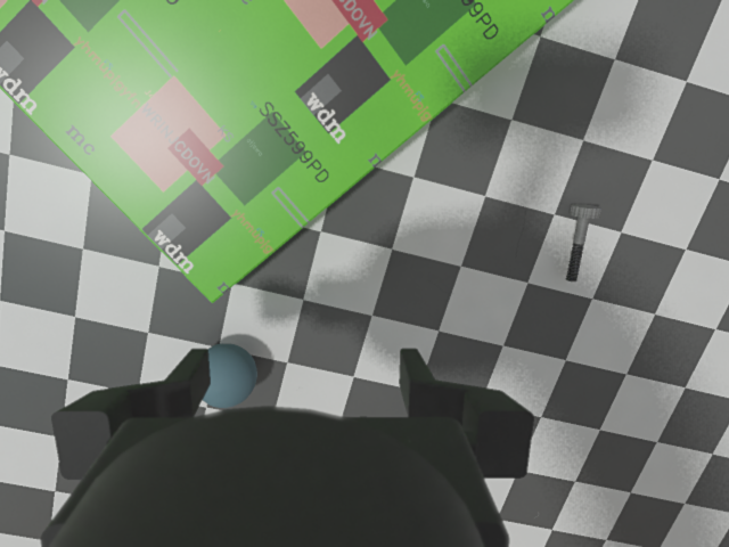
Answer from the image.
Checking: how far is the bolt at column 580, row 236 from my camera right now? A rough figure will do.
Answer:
0.22 meters.
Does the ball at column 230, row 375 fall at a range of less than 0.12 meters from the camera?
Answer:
No.
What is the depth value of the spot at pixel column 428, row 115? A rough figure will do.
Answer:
0.19 meters.
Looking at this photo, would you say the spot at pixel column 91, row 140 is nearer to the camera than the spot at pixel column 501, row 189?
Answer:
Yes.
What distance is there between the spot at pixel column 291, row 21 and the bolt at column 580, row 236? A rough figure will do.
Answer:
0.15 meters.
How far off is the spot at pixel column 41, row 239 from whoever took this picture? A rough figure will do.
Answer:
0.21 meters.
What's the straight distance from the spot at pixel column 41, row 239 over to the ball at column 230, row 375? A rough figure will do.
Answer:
0.10 meters.
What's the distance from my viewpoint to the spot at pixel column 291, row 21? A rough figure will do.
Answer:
0.17 meters.
